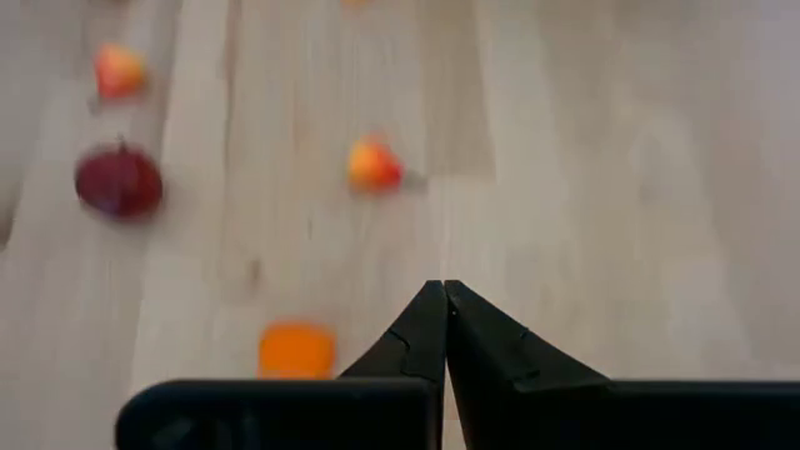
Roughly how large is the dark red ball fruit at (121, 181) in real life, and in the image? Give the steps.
Physical size ≈ 4.3 cm
Edges: (93, 208), (148, 157)
Size in the image = √((148 - 93)² + (208 - 157)²) = 75 px
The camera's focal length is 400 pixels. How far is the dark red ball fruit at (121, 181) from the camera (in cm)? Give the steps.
Distance from the camera = focal length × physical size / size in the image = 400 × 4.3 / 75 = 22.9 cm
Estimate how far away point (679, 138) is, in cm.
28.1
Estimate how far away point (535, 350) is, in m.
0.066
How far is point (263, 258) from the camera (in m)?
0.258
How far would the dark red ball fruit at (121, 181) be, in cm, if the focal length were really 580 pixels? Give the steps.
Distance from the camera = focal length × physical size / size in the image = 580 × 4.3 / 75 = 33.3 cm
